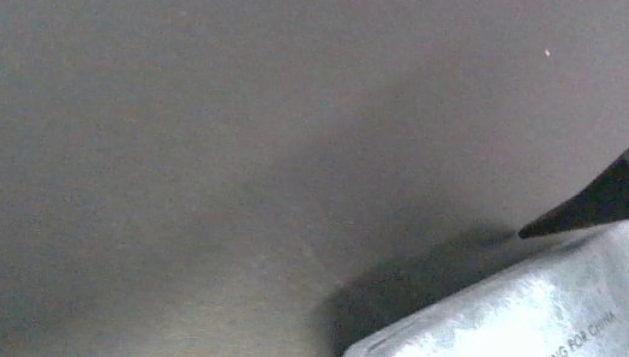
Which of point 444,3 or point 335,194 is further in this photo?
point 444,3

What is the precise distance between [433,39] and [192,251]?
162 mm

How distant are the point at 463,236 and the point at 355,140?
0.067m

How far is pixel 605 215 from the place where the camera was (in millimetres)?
194

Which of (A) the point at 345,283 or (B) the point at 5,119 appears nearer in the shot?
(B) the point at 5,119

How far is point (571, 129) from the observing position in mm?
294

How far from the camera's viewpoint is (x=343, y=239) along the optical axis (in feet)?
0.689

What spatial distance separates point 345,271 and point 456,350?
0.172 ft

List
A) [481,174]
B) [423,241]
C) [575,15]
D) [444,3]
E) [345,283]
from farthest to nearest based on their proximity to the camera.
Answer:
1. [575,15]
2. [444,3]
3. [481,174]
4. [423,241]
5. [345,283]

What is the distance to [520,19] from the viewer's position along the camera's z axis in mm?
299

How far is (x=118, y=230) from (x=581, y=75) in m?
0.273

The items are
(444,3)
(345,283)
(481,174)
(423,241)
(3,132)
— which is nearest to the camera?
(3,132)

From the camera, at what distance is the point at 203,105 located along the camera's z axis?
7.86 inches

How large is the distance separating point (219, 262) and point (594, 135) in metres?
0.234

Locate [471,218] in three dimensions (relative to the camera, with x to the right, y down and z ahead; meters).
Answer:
(0.073, 0.019, 0.243)

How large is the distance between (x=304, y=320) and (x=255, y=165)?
6.2cm

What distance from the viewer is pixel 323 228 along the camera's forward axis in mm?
207

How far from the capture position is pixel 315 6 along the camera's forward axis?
237 mm

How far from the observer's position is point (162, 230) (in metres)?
0.180

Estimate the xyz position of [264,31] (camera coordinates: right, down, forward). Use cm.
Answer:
(-2.1, -6.0, 22.1)

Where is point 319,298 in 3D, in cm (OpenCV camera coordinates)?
(0.2, 4.6, 19.8)

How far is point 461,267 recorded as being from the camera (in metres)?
0.233

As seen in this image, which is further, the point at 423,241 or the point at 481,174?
the point at 481,174
